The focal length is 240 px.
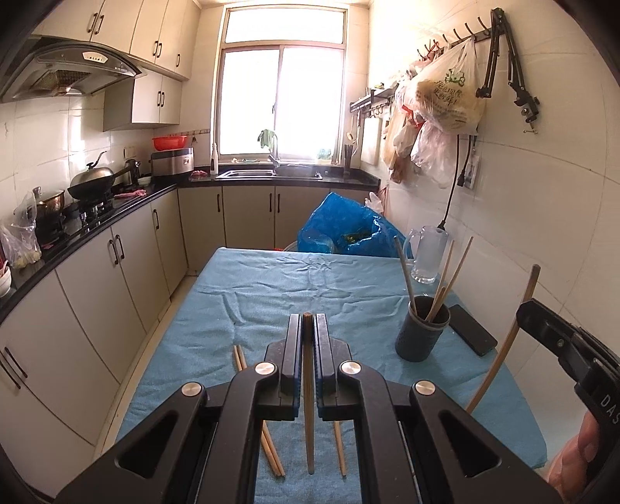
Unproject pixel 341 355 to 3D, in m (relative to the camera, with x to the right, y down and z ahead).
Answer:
(0.013, 0.038, 0.088)

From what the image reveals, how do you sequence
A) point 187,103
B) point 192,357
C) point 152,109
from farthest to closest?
point 187,103
point 152,109
point 192,357

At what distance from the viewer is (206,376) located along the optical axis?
32.2 centimetres

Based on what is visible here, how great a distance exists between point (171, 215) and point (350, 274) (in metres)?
1.361

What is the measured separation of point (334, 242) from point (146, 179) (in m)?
1.448

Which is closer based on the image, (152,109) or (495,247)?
(495,247)

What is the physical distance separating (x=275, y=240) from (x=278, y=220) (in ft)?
0.526

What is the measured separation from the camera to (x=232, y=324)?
43.9 centimetres

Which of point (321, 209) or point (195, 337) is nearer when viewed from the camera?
point (195, 337)

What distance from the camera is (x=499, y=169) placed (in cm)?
48.6

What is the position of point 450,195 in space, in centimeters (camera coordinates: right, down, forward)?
(53.5, -24.0, 75.8)

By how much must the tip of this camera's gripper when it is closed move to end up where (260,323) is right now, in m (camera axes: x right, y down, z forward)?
(-0.092, 0.091, 0.318)

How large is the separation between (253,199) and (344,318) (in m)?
1.271

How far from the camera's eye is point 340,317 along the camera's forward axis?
0.484 m

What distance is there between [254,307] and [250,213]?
1215mm

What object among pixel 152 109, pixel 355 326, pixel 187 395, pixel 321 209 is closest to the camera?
pixel 187 395

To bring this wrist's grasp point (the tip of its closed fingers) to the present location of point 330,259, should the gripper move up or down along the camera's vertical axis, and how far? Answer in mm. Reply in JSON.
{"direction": "up", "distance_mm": 36}

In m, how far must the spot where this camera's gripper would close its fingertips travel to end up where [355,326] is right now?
0.360

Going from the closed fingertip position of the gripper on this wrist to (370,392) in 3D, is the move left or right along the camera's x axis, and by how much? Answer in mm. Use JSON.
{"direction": "right", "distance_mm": 20}

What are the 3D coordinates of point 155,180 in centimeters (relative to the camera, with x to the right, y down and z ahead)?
(-111.6, -57.9, 142.2)

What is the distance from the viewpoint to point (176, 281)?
158.1 centimetres

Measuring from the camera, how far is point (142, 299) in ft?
3.657

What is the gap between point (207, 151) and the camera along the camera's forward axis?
1.836m

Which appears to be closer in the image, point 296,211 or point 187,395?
point 187,395

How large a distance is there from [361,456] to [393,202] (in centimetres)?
140.0

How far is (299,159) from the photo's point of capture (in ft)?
6.650

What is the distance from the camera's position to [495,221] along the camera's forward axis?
20.90 inches
